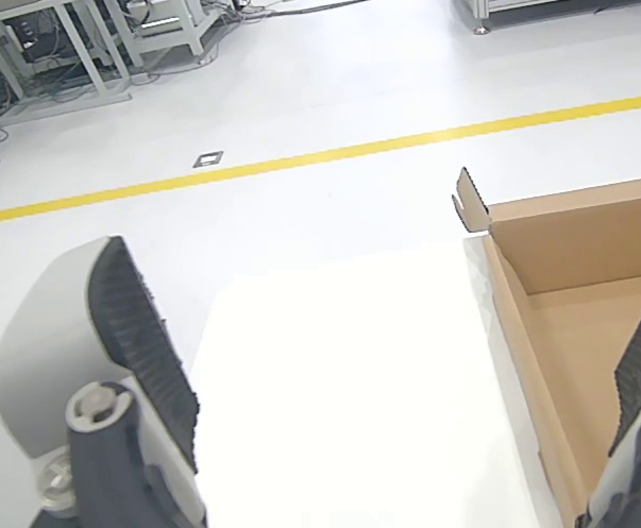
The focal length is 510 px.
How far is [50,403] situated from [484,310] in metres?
0.354

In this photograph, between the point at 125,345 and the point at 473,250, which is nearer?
the point at 125,345

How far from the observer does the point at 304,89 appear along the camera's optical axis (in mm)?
2689

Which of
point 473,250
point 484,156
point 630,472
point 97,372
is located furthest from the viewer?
point 484,156

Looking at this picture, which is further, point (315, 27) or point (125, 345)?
point (315, 27)

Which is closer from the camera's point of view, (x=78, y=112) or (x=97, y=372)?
(x=97, y=372)

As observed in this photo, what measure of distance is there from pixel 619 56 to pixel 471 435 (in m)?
2.458

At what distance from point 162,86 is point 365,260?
3187 millimetres

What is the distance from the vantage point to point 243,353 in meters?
0.428

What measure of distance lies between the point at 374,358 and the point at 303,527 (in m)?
0.131

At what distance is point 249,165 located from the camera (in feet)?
7.269

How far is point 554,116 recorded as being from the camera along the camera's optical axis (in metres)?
1.896

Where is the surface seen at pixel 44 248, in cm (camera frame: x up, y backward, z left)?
(6.2, -210.6, 107.9)

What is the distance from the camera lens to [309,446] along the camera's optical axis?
34.8 centimetres

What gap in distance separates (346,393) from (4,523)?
1.368 feet

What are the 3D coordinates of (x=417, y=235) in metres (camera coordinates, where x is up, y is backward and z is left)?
(0.091, -1.593, -0.307)

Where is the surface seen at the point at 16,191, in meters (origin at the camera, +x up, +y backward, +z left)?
(0.351, -2.612, 1.472)

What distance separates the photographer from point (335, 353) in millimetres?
403

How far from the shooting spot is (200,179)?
222.9 centimetres

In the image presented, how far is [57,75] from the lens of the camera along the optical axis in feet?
12.539

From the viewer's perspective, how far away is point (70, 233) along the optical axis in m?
2.143

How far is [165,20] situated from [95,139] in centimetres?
115.2

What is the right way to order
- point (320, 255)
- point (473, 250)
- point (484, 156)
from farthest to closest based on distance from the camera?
point (484, 156)
point (320, 255)
point (473, 250)
